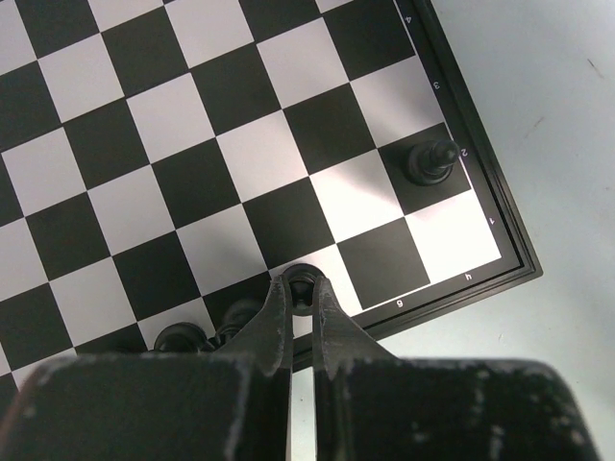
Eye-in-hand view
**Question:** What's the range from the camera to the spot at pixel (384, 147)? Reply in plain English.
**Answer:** I'd say 18 cm.

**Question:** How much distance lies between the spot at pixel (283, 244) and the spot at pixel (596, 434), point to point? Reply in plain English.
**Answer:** Somewhere around 19 cm.

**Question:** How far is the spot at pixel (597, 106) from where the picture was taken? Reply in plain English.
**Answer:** Somewhere near 20 cm.

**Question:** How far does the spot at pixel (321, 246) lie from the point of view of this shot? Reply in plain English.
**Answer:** 18 cm, roughly.

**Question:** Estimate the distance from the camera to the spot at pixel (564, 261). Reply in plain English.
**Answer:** It's 20 cm away.

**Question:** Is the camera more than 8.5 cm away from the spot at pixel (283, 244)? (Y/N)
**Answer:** Y

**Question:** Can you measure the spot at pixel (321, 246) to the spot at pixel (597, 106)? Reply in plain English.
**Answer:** I get 16 cm.

